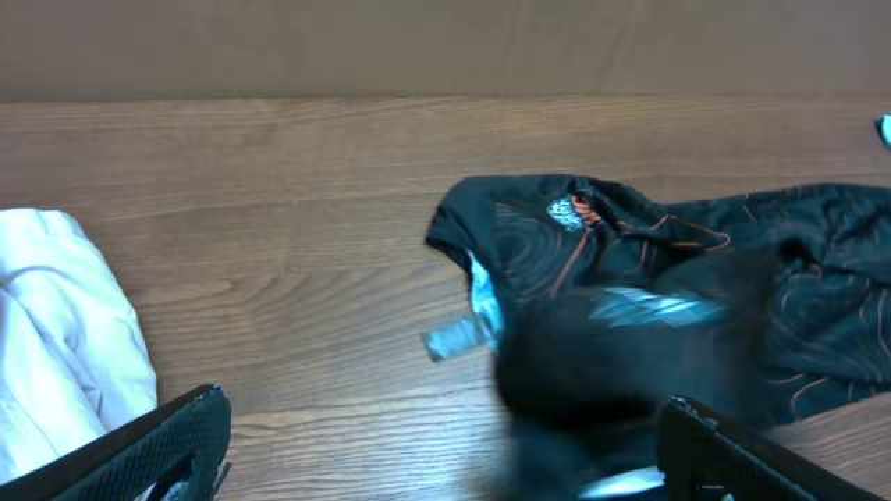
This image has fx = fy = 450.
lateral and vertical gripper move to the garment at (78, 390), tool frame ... 23.5 cm to the left and 13.3 cm down.
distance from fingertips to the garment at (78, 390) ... 30.7 cm.
